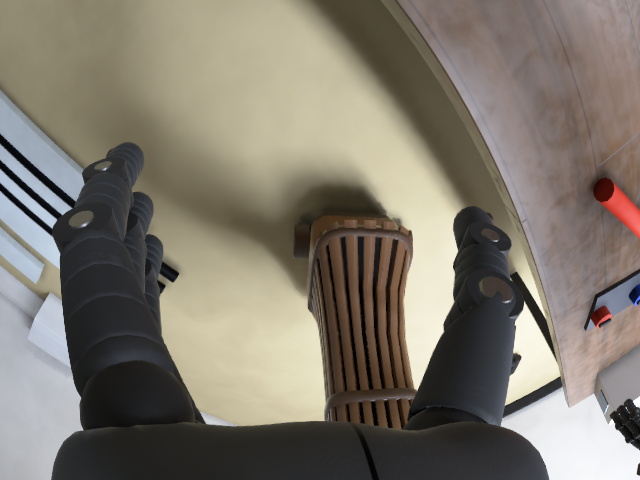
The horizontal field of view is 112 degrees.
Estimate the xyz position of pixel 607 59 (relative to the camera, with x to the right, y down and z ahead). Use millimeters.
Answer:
(330, -207, 230)

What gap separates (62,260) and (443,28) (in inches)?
12.15

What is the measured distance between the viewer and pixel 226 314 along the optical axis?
1631 mm

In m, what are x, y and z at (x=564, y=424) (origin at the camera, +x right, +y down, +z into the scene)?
(2.512, 1.896, 2.319)

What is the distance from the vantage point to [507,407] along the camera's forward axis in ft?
9.351

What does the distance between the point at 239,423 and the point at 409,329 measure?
6.246 ft

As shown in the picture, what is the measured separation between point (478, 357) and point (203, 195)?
4.092 ft

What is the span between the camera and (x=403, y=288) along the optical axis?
1039mm

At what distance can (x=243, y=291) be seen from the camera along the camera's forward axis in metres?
1.528

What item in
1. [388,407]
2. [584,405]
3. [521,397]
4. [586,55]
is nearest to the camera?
[586,55]

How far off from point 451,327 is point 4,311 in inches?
104.89

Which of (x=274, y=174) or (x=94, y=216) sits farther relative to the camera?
(x=274, y=174)

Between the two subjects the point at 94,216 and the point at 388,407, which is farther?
the point at 388,407

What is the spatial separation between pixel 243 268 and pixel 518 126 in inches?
51.12

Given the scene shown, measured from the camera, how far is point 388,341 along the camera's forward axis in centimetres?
94.6

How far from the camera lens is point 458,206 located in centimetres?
128.2

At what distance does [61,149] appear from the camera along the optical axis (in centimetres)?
101.2

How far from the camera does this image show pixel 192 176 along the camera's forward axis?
1.147m

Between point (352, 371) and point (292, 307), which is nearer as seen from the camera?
point (352, 371)

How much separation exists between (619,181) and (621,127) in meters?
0.090

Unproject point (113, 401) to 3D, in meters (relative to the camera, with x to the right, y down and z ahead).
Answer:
(-0.028, 0.022, 0.035)

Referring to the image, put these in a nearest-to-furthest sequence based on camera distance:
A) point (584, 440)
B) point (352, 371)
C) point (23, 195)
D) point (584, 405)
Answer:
point (352, 371), point (23, 195), point (584, 440), point (584, 405)

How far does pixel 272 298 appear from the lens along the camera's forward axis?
1565mm
